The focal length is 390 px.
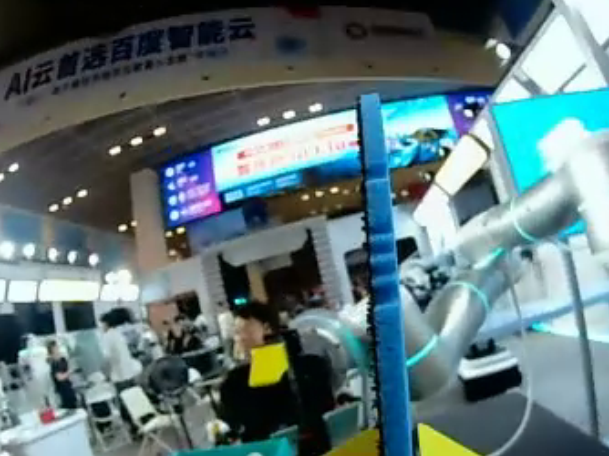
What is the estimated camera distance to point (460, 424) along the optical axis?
2.898 feet

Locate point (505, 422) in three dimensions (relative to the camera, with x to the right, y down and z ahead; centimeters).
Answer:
(49.3, 49.2, 78.8)

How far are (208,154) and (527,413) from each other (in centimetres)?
688.5

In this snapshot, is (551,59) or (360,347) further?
(551,59)

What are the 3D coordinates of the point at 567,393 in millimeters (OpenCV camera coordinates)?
(1880, 1192, 2138)

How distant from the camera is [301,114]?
6.909m

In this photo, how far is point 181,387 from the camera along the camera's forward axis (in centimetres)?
265.5

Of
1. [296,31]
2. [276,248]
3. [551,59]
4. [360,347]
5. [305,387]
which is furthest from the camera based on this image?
[276,248]

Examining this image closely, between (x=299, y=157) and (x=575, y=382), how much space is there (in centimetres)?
552.5

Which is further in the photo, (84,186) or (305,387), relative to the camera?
(84,186)

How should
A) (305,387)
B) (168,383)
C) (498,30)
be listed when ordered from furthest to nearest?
(498,30), (168,383), (305,387)

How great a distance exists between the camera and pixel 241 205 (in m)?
6.802

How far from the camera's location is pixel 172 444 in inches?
133.85

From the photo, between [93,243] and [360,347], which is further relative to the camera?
[93,243]

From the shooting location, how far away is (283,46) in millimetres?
5297

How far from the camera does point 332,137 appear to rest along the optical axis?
22.029ft

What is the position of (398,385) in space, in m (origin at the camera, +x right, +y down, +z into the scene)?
(0.020, 0.035, 0.080)

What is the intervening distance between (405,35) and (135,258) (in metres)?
6.066

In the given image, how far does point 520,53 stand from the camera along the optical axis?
3.630m

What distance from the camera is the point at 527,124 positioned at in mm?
1450

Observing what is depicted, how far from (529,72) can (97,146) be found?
6.720m

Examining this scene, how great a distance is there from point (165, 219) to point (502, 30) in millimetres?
6374

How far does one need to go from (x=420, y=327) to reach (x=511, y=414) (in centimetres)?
59.8
